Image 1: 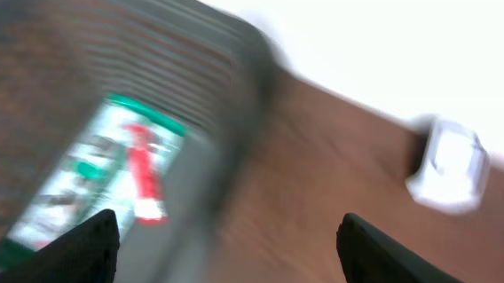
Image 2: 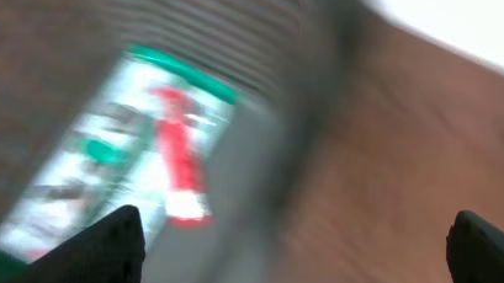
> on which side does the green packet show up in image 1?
left
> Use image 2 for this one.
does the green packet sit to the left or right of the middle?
left
